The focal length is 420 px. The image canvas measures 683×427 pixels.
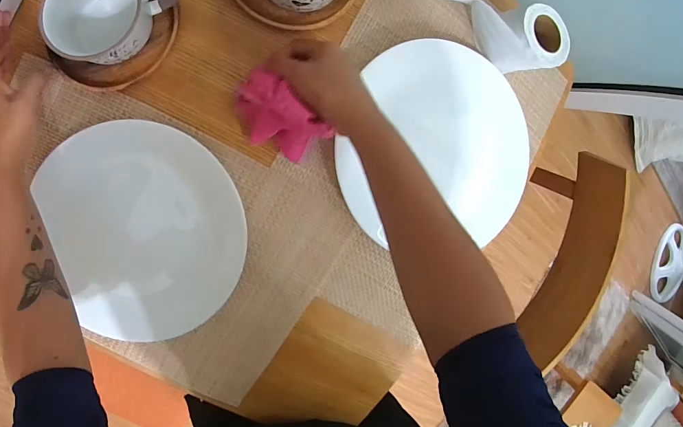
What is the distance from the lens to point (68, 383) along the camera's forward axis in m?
0.278

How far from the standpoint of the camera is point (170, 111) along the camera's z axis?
419 millimetres

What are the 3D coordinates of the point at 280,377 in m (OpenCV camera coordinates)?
(-0.074, 0.212, 0.516)

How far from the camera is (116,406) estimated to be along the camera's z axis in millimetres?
810

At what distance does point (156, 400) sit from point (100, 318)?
518mm

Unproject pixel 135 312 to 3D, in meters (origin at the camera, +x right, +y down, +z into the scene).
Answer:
(-0.241, 0.117, 0.449)

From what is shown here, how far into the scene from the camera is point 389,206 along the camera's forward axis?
13.94 inches

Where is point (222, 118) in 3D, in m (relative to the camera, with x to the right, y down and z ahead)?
(-0.124, -0.104, 0.437)

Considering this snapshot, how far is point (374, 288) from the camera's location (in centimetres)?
52.9

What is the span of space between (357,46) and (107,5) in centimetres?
27.8

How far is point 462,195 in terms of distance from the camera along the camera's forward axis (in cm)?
51.6

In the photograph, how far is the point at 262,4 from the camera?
0.413m

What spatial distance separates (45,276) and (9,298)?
4.1 cm

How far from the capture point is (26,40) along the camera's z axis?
35.2 centimetres

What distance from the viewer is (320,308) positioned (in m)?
0.512

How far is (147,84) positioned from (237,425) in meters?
0.460
